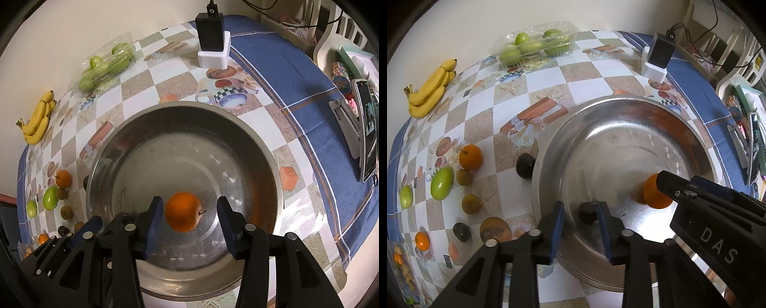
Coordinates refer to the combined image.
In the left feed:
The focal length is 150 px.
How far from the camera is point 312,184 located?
135 mm

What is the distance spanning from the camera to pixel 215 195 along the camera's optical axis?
0.529 ft

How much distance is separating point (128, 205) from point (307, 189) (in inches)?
9.34

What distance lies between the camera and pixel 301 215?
0.130m

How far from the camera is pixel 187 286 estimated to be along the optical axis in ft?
0.397

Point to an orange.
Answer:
(184,211)

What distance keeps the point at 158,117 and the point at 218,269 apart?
0.199m

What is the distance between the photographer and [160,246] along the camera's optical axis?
158 millimetres

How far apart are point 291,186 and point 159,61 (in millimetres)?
320

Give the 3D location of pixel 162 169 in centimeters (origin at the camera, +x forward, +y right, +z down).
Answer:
(18.2, -3.4, 0.8)

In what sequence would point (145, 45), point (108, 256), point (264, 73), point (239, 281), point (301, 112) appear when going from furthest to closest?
point (145, 45) > point (264, 73) > point (301, 112) > point (239, 281) > point (108, 256)

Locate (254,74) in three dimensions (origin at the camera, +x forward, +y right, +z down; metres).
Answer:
(0.192, 0.109, -0.149)

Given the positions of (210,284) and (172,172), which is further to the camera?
(172,172)

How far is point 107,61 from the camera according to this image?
21.1 centimetres

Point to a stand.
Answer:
(348, 129)

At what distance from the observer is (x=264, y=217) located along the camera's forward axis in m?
0.129

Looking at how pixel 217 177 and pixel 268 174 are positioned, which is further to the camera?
pixel 217 177

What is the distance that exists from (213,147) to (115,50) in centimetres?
35.4

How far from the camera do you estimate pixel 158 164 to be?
18.4 cm

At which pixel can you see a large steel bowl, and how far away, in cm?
(180,118), 17.4 cm
